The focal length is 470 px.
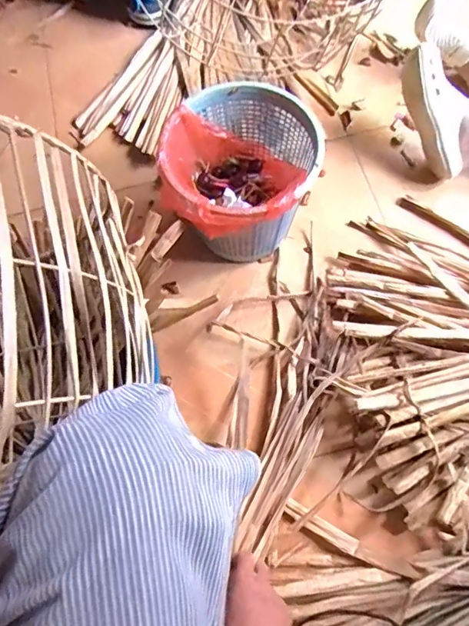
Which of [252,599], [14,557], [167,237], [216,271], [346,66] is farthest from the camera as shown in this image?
[346,66]

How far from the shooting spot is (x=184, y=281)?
87.2cm

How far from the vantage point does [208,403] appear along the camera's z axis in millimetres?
803

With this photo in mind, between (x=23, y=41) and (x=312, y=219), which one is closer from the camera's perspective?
(x=312, y=219)

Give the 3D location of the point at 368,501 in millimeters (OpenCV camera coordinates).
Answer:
(208, 293, 733)

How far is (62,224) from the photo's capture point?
404 mm

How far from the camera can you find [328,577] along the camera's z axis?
26.48 inches

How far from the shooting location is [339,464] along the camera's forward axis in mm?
750

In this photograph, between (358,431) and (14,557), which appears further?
(358,431)

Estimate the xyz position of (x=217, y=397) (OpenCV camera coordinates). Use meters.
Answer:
(-0.029, 0.144, 0.797)

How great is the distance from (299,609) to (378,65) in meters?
1.056

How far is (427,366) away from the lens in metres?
0.741

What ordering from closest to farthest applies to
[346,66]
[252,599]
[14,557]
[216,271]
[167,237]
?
1. [14,557]
2. [252,599]
3. [167,237]
4. [216,271]
5. [346,66]

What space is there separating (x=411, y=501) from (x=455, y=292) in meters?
0.349

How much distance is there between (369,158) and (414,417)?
52.7cm

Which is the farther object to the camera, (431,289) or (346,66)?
(346,66)

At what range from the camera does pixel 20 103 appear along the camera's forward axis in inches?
39.58

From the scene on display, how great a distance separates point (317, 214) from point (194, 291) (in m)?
0.278

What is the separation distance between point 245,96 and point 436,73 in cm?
34.0

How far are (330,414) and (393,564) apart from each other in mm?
228

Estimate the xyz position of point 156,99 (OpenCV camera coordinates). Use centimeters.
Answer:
(-16.4, -44.9, 99.4)

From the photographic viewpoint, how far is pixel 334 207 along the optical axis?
0.909 metres

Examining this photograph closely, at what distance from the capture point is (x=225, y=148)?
82.2cm
